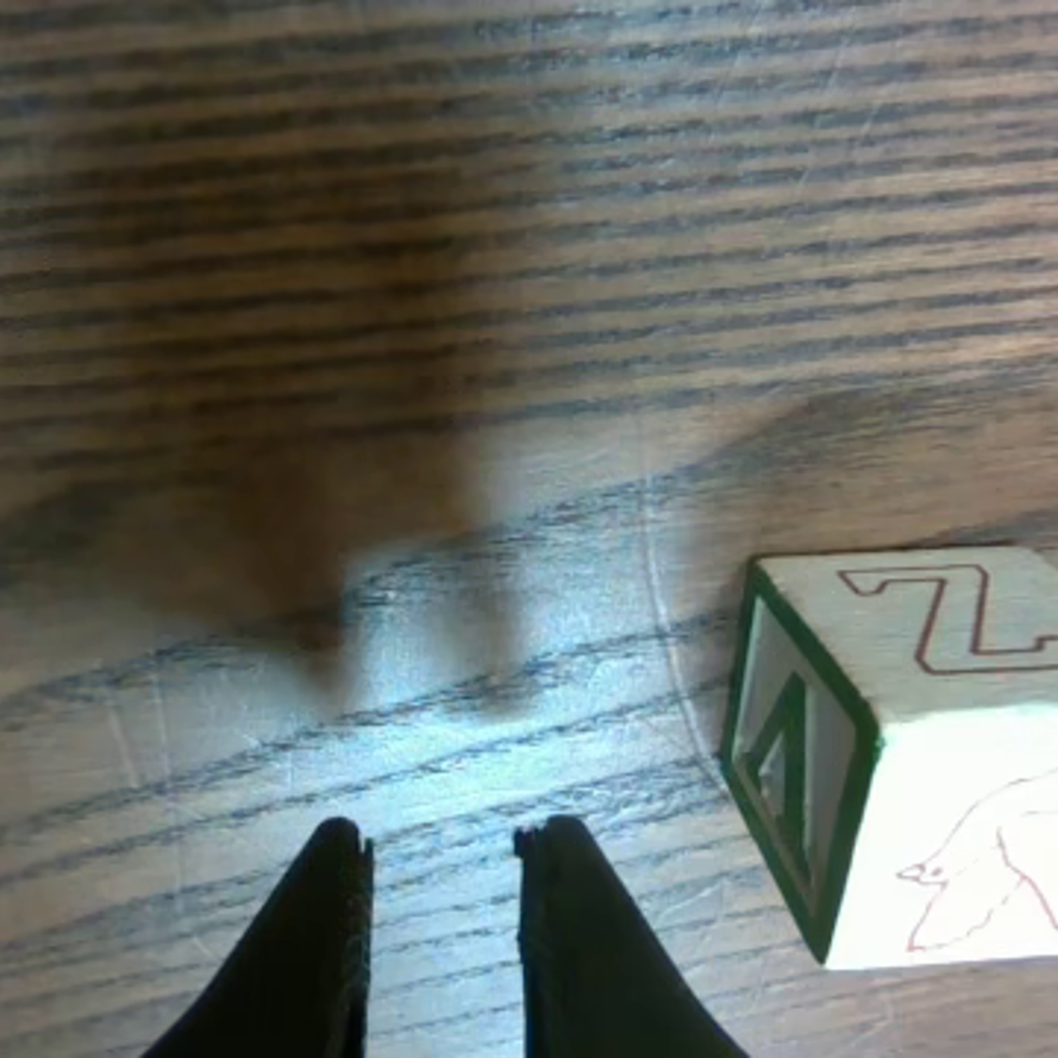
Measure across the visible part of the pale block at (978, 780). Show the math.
Actual size ≈ 4.0 cm
Edges: (967, 552), (988, 957)
Size in the image = √((988 - 967)² + (957 - 552)²) = 406 px
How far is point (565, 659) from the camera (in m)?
0.107
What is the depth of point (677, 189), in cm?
8.6
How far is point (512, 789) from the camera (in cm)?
11.5
